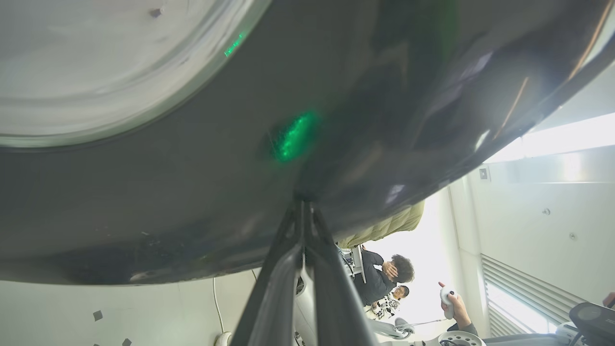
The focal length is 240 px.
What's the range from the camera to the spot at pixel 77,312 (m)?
roughly 0.459 m
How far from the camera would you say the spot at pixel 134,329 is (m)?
roughly 0.588 m
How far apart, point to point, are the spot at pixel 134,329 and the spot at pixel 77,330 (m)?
roughly 0.165 m
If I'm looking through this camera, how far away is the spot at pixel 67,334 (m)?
roughly 0.429 m
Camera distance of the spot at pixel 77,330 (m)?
roughly 0.449 m
